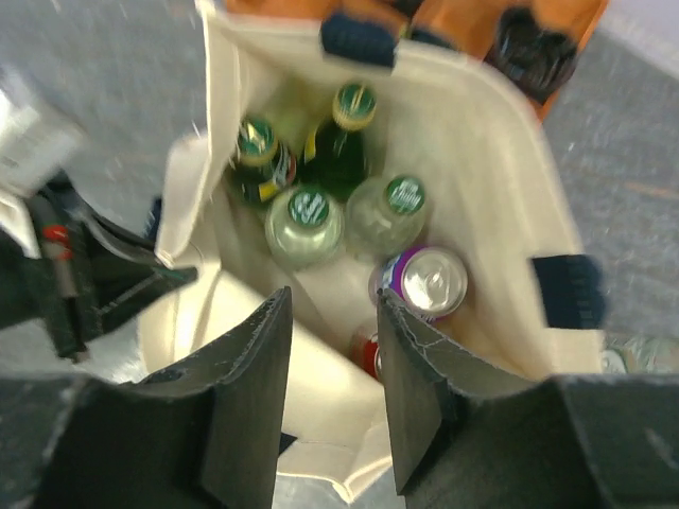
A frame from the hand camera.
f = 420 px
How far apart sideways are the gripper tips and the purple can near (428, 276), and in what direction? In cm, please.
7.3 centimetres right

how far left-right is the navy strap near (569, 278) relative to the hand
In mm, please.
121 millimetres right

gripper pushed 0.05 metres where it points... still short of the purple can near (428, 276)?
yes

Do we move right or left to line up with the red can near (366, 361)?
right

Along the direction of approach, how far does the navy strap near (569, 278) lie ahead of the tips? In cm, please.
4.4 centimetres

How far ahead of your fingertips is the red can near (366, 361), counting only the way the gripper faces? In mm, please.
61 millimetres

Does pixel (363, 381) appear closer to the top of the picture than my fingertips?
no

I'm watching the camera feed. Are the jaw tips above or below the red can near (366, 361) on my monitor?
above

